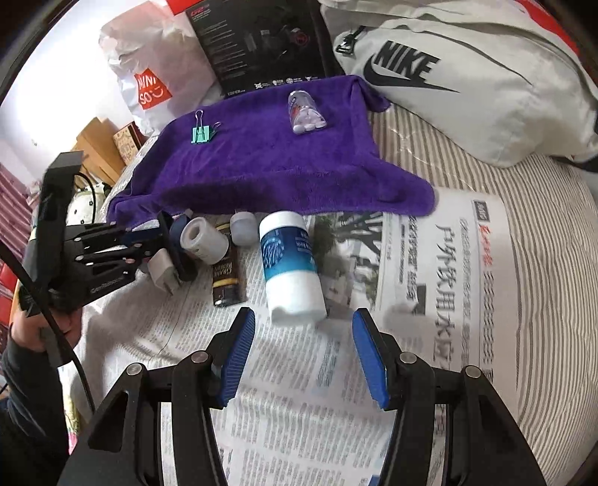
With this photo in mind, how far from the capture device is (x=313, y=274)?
146 millimetres

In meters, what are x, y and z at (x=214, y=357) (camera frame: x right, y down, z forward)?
(-0.033, 0.039, 0.075)

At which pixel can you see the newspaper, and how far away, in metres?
(440,262), 0.149 metres

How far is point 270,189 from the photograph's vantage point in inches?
7.33

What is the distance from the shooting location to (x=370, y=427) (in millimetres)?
108

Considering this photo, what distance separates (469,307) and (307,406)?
0.423 feet

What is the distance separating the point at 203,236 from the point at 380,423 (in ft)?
0.591

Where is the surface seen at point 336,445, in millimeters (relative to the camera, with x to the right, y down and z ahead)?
(21, 120, 107)

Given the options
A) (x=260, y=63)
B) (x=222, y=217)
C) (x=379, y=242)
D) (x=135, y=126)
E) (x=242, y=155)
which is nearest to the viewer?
(x=379, y=242)

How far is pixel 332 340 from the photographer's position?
14.6cm

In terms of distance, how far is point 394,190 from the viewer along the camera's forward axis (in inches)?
6.38

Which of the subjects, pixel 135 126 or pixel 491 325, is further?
pixel 135 126

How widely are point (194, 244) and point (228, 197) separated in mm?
62

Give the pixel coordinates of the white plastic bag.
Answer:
(150, 56)

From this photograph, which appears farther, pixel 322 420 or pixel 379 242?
pixel 379 242

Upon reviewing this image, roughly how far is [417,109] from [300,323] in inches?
10.67

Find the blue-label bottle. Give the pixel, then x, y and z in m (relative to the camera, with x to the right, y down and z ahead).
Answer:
[290, 262], at (-0.009, 0.005, 0.144)

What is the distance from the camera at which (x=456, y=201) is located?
162mm

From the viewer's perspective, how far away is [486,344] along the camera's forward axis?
114 mm

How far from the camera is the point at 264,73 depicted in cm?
31.7
